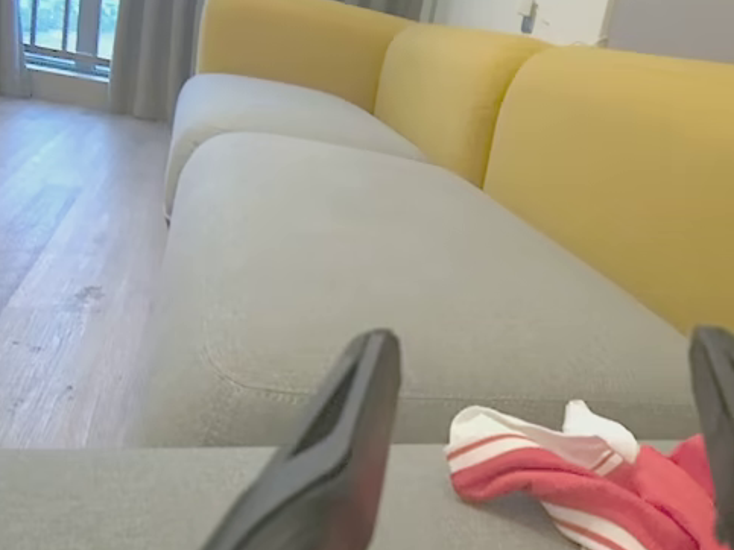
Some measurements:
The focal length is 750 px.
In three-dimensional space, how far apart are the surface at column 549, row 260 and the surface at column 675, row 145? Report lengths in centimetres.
24.0 cm
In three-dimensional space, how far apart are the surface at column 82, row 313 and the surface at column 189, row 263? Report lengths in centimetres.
70.9 cm
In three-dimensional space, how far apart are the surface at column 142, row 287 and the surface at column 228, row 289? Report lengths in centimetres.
95.9 cm
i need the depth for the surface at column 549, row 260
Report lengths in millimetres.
997 mm
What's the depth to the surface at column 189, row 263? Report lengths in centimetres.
84.5 cm
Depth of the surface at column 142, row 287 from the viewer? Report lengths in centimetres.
163.7 cm
